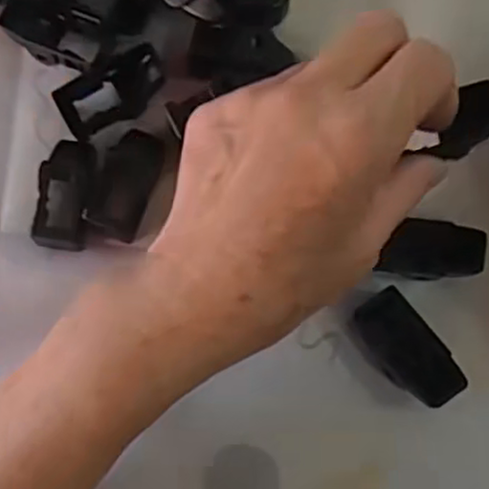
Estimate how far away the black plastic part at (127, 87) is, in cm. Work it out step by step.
Edge pixels: (63, 120), (162, 66)
True span ≈ 5.1 cm
Apparent span = √((162 - 63)² + (120 - 66)²) = 113 px
Focal length ≈ 670 px
Distance = focal length · true span / apparent span = 670 · 5.1 / 113 = 30.2 cm
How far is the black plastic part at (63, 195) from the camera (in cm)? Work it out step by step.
Edge pixels: (71, 140), (54, 248)
True span ≈ 4.9 cm
Apparent span = √((71 - 54)² + (248 - 140)²) = 109 px
Distance = focal length · true span / apparent span = 670 · 4.9 / 109 = 30.1 cm
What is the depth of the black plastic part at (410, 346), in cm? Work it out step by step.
Edge pixels: (365, 301), (449, 401)
True span ≈ 5.4 cm
Apparent span = √((449 - 365)² + (401 - 301)²) = 131 px
Distance = focal length · true span / apparent span = 670 · 5.4 / 131 = 27.6 cm
